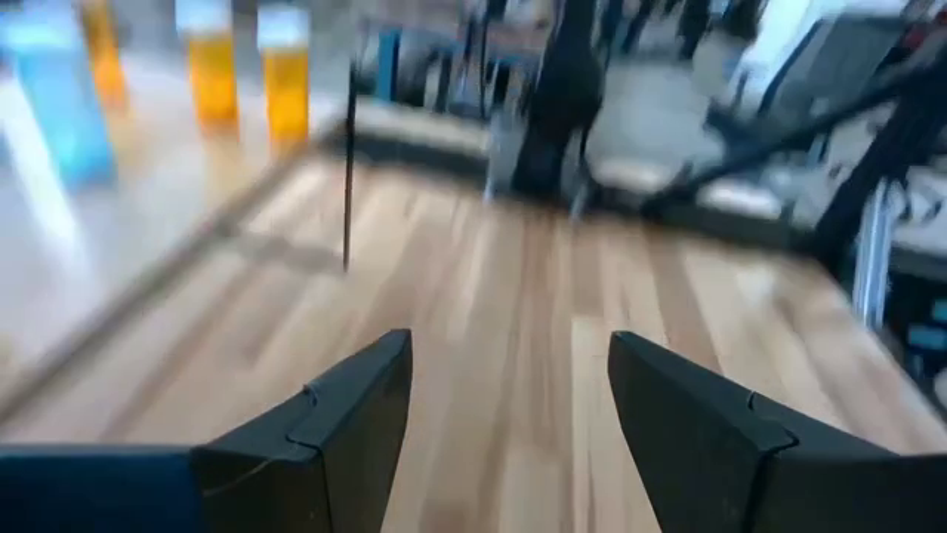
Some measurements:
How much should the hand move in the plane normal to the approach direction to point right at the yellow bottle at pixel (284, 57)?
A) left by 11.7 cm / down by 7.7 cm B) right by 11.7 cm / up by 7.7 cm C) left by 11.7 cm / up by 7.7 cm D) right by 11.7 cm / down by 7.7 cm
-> C
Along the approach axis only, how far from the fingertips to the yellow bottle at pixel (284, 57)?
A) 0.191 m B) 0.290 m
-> A
